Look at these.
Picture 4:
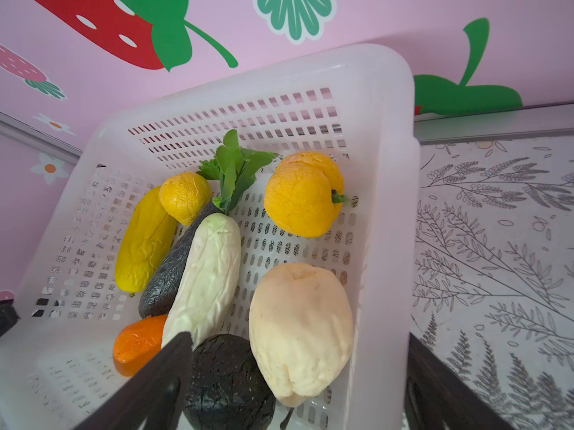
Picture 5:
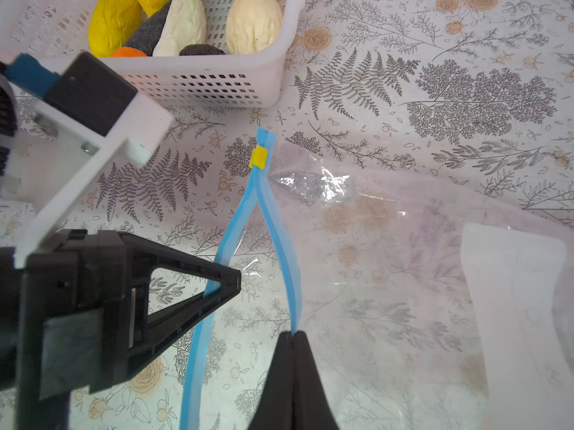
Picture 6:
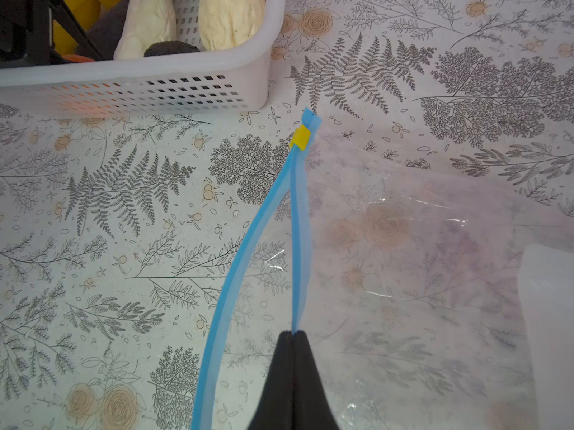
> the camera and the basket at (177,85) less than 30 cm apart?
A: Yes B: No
A: Yes
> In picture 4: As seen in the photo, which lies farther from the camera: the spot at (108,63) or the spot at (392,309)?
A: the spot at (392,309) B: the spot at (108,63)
B: the spot at (108,63)
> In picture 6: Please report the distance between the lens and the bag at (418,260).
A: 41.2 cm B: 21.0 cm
B: 21.0 cm
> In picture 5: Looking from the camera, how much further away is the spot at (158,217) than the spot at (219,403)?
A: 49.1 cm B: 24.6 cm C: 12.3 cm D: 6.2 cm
D: 6.2 cm
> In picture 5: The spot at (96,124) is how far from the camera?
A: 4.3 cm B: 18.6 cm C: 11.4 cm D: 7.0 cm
C: 11.4 cm
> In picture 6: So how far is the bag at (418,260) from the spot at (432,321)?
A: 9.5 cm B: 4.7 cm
B: 4.7 cm
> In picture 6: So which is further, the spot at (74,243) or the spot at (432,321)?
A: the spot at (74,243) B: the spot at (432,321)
A: the spot at (74,243)
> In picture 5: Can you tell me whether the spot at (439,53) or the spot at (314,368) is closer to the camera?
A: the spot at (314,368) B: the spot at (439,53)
A: the spot at (314,368)
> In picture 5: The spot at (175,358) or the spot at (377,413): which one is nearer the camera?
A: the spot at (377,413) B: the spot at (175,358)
A: the spot at (377,413)
